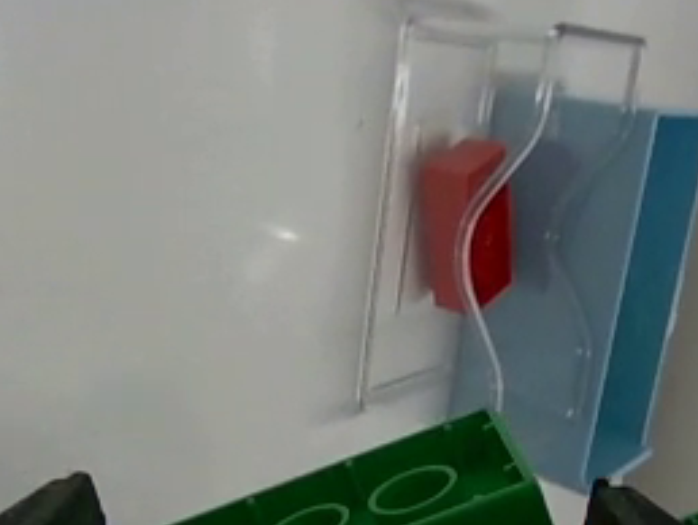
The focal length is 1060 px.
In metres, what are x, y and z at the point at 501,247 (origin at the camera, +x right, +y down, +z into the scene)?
(0.064, -0.006, 0.443)

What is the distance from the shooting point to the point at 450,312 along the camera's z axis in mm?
473

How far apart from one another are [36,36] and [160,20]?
0.138 feet

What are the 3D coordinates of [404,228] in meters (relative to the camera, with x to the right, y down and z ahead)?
(0.022, -0.013, 0.425)

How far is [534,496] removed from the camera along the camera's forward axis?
129 mm

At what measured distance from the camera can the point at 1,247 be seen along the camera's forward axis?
275 millimetres

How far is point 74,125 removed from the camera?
0.940 ft

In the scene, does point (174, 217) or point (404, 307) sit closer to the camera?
point (174, 217)

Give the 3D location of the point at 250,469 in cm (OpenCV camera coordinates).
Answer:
(-3.6, 7.5, 37.9)

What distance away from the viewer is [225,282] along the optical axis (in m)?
0.347

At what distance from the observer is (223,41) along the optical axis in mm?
324

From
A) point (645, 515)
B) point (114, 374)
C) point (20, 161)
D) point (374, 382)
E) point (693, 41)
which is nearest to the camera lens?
point (645, 515)

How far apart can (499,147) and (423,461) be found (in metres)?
0.286

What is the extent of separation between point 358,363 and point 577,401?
0.101 m

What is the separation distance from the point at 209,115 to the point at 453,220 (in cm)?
12.3

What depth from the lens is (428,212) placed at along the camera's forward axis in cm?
42.5

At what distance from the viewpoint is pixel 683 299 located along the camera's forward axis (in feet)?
2.450

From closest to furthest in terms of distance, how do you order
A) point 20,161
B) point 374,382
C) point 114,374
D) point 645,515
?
1. point 645,515
2. point 20,161
3. point 114,374
4. point 374,382

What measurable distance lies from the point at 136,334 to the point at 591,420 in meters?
0.216

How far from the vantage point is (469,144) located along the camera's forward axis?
0.428m

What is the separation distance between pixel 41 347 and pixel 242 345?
0.275ft

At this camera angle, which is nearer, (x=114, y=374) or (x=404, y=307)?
(x=114, y=374)

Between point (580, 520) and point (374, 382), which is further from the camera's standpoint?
point (580, 520)
